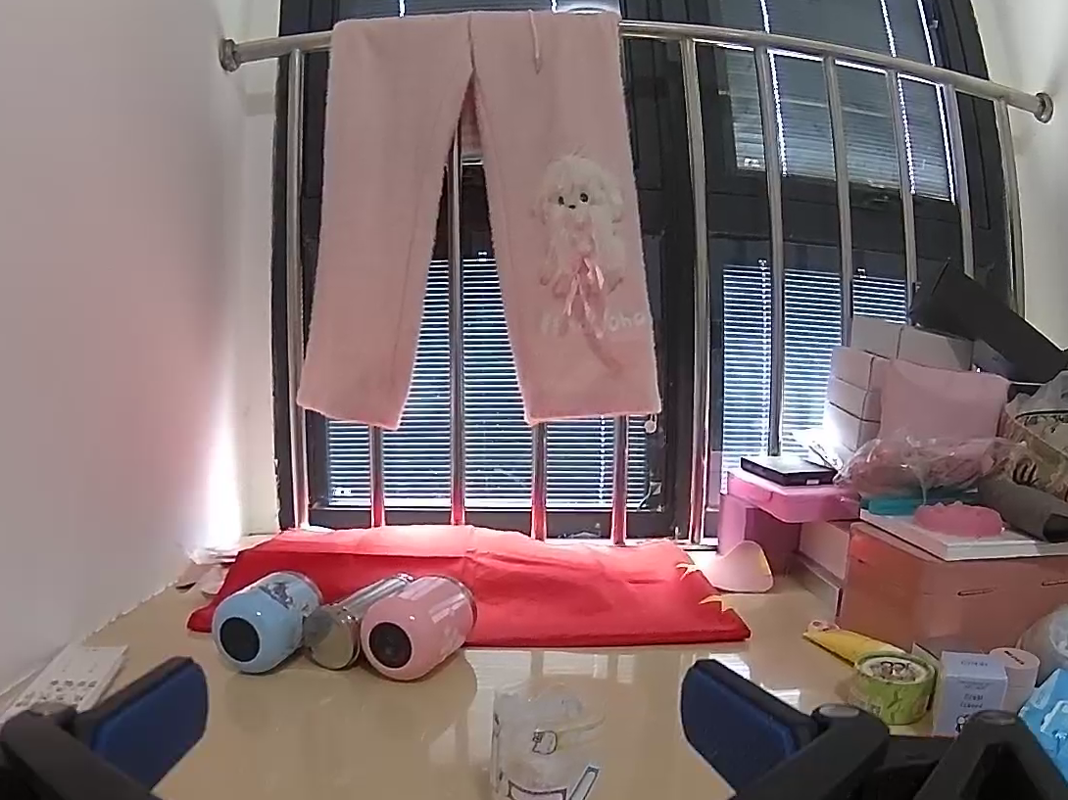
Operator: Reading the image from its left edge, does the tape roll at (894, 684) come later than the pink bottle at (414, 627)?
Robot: yes
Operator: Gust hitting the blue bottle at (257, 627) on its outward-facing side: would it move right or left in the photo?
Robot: right
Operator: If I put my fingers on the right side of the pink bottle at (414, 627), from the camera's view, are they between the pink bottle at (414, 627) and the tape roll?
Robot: yes
